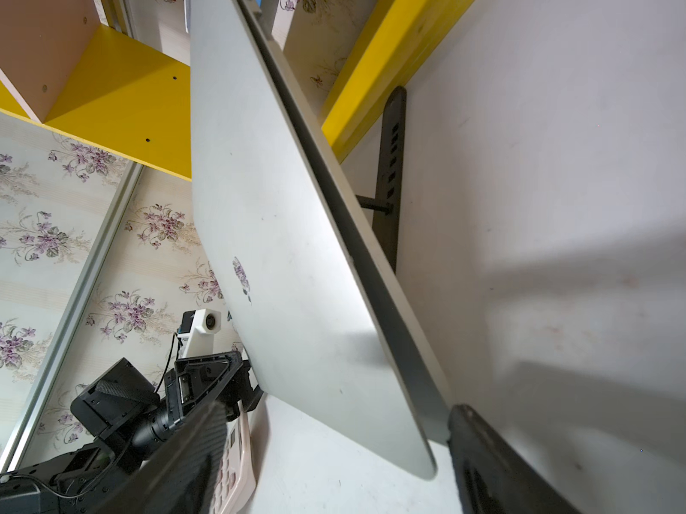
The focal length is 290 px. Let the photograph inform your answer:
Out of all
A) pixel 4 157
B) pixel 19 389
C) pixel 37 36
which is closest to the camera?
pixel 37 36

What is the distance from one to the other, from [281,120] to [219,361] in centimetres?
30.4

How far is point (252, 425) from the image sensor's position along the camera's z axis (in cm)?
42.1

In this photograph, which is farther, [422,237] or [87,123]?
[87,123]

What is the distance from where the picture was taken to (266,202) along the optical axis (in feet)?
0.44

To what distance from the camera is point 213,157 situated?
181 mm

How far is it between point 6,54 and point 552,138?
545mm

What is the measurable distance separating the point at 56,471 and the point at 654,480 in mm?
509

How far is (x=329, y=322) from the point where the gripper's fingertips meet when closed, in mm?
34

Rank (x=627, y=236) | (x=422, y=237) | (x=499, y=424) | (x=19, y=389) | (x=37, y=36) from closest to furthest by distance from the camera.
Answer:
(x=627, y=236) → (x=499, y=424) → (x=422, y=237) → (x=37, y=36) → (x=19, y=389)

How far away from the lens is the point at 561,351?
95 mm

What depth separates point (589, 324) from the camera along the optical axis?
0.295 feet

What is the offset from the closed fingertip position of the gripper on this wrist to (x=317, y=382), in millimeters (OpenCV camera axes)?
(-10, 12, 58)

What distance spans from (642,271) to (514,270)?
37mm

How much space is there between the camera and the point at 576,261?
96 mm

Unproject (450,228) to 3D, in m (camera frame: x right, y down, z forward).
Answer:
(0.055, -0.014, 0.153)

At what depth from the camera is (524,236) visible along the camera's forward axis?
0.375 ft

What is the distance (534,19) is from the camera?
13.7 centimetres

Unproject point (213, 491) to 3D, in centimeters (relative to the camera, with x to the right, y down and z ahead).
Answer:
(-3.9, 6.6, 8.6)

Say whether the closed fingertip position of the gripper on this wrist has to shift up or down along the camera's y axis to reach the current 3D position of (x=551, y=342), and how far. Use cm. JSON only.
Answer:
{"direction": "up", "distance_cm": 2.4}

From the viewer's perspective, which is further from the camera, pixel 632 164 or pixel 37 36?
pixel 37 36

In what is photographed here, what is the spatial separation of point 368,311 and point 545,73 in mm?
120

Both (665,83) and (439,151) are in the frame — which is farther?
(439,151)

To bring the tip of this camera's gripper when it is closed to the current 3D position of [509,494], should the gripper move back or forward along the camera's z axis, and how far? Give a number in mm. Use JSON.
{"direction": "back", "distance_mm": 30}

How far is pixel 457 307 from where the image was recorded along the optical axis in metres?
0.14

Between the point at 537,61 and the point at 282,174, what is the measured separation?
11.9cm

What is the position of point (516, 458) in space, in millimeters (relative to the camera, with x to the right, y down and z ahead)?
(41, 45, 71)
